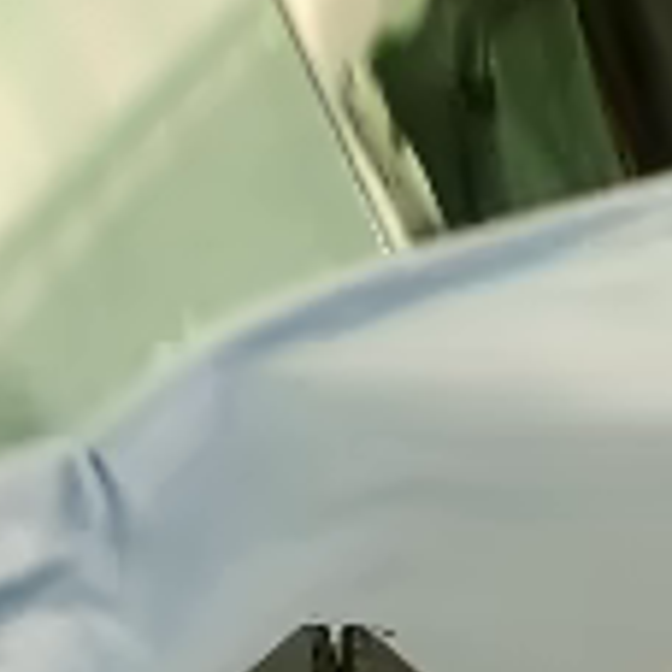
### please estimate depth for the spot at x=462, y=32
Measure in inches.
28.2 inches

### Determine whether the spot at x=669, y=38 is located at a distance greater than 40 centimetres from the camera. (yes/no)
Yes

